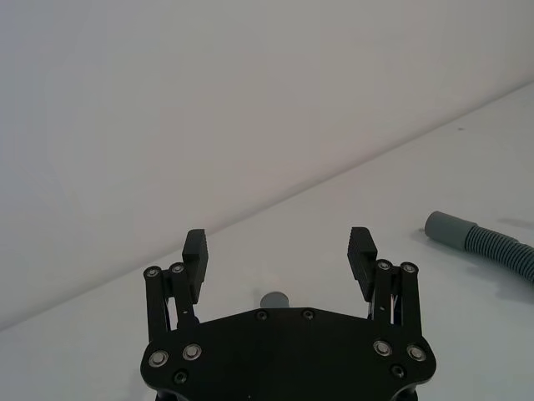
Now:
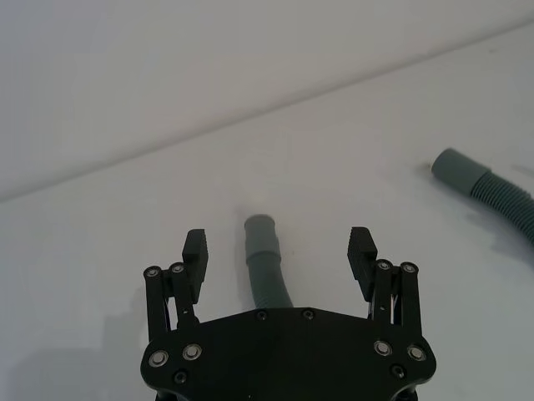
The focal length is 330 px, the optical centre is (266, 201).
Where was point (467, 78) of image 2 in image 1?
[442, 154]
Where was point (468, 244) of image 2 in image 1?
[475, 294]
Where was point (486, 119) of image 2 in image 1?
[466, 184]
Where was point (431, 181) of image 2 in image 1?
[428, 243]
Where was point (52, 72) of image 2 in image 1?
[90, 192]
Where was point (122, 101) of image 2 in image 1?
[145, 210]
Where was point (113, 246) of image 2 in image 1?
[140, 339]
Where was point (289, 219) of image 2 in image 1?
[302, 294]
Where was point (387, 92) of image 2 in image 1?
[374, 174]
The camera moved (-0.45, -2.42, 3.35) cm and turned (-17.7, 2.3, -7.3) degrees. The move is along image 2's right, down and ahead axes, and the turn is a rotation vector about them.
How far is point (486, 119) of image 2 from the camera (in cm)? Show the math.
Same point in image 1: (466, 184)
Lens distortion: small
Without the rotation = (466, 184) rotated by (17.7, -2.3, 7.3) degrees = (465, 105)
Shift in x = 465 - 486 = -21 px
Pixels from centre = 465 - 266 = 199 px
Depth = (focal length · move right - pixels from centre · move ahead) / shift = (330 · (-0.45) - 199 · 3.35) / (-21) = (-148.5 - 666.65) / (-21) = -815.15 / (-21) = 38.8 cm
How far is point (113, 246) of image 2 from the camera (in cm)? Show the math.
Same point in image 1: (140, 339)
Lens distortion: small
Without the rotation = (140, 339) rotated by (17.7, -2.3, 7.3) degrees = (124, 215)
Shift in y = 215 - 246 = -31 px
Pixels from centre = 215 - 201 = 14 px
Depth = (focal length · move down - pixels from centre · move ahead) / shift = (330 · (-2.42) - 14 · 3.35) / (-31) = (-798.6 - 46.9) / (-31) = -845.5 / (-31) = 27.3 cm
